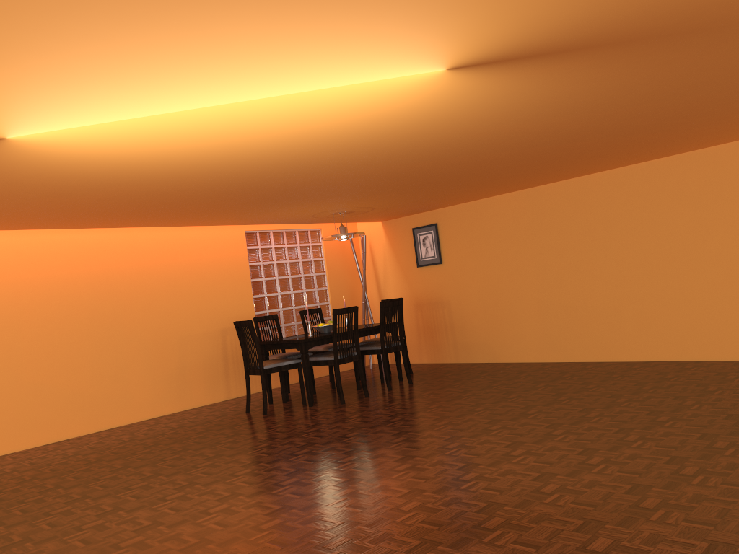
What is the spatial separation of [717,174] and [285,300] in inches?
172

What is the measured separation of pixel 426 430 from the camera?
159 inches

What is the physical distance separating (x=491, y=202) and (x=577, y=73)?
394 cm

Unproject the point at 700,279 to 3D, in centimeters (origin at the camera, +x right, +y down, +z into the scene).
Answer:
(270, 2, 523)

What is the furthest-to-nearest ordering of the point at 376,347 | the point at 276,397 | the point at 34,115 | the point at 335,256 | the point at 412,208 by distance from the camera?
1. the point at 335,256
2. the point at 412,208
3. the point at 276,397
4. the point at 376,347
5. the point at 34,115

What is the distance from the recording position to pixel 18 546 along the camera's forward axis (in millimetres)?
2823

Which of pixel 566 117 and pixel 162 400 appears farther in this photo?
pixel 162 400

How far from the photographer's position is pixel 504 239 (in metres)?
6.51

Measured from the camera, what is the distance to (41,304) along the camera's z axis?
17.5 feet

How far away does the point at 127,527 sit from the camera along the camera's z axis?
289 cm

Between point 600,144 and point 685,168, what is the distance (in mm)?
1329

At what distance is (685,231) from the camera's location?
5276 mm

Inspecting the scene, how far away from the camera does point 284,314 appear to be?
7094 mm

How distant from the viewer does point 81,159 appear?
120 inches

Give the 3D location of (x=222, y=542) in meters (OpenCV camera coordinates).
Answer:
(-0.59, 1.06, 2.56)

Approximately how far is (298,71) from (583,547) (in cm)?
187

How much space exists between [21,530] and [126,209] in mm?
2281

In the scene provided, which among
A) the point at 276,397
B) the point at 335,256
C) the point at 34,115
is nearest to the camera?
the point at 34,115

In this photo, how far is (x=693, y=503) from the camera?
2.35 meters

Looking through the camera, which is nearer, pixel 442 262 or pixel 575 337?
pixel 575 337

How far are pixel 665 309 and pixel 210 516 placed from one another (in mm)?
4193

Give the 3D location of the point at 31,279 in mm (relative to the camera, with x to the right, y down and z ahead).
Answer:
(-2797, 21, 5295)

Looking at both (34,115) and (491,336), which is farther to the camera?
(491,336)
